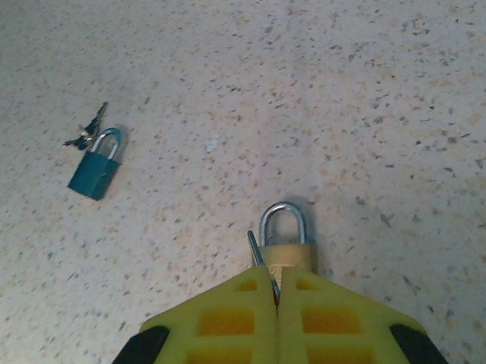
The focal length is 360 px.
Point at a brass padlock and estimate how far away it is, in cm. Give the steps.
Position in the image: (278, 257)
Opposite edges: (260, 251), (307, 234)
Size in the image = sqrt((307 - 260)^2 + (251 - 234)^2) = 50 px
Real size ≈ 2.0 cm
Distance = focal length * real size / size in the image = 360 * 2.0 / 50 = 14.4 cm
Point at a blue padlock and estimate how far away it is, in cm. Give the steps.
Position in the image: (96, 170)
Opposite edges: (83, 194), (118, 131)
Size in the image = sqrt((118 - 83)^2 + (194 - 131)^2) = 72 px
Real size ≈ 4.0 cm
Distance = focal length * real size / size in the image = 360 * 4.0 / 72 = 20.0 cm
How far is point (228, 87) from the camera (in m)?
0.192
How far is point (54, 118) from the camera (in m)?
0.255
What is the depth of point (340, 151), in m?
0.150
